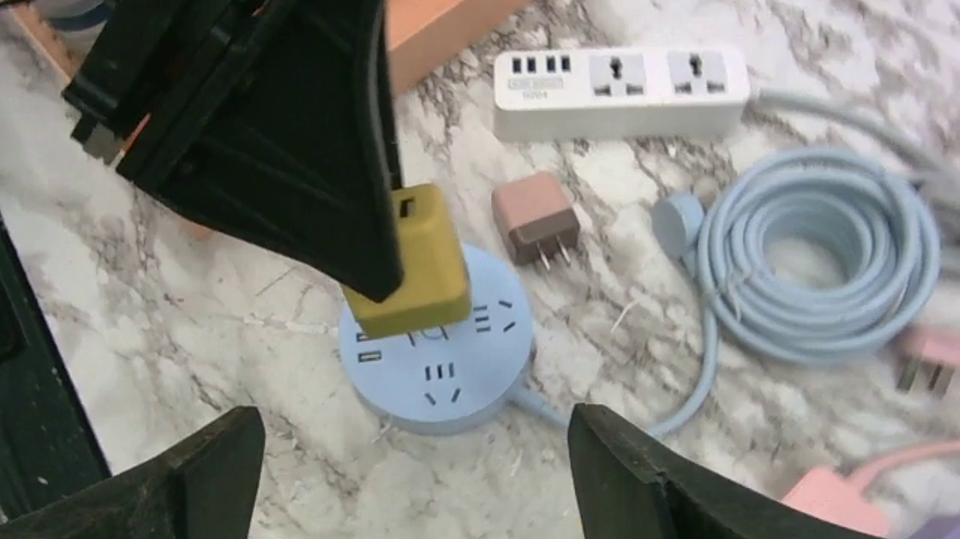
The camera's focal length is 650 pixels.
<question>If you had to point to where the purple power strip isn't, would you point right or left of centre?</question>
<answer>Left.</answer>
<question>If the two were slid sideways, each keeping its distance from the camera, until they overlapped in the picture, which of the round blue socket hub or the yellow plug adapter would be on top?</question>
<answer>The yellow plug adapter.</answer>
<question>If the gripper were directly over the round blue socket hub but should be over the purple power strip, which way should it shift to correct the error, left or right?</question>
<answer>Right.</answer>
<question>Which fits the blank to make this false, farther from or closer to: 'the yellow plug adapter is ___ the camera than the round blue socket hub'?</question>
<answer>Farther from.</answer>
